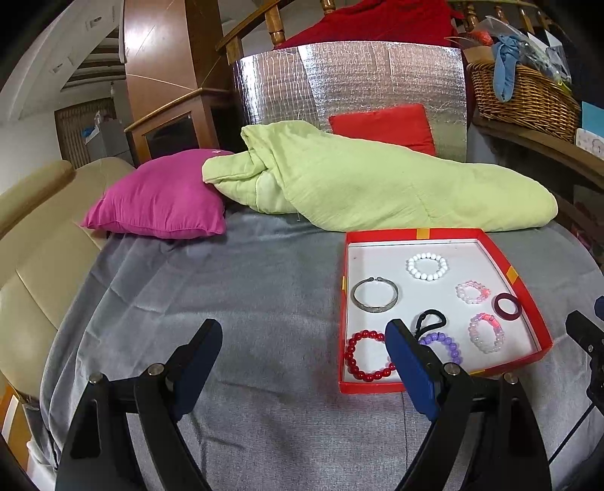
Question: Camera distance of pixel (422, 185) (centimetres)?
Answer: 38.9 centimetres

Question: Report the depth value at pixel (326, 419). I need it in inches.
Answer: 7.3 inches

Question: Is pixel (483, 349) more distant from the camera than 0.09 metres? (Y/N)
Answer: Y

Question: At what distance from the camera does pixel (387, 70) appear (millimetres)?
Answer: 666 millimetres

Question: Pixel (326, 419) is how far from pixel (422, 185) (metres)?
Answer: 0.417 metres

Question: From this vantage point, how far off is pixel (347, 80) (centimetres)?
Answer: 73.1 centimetres

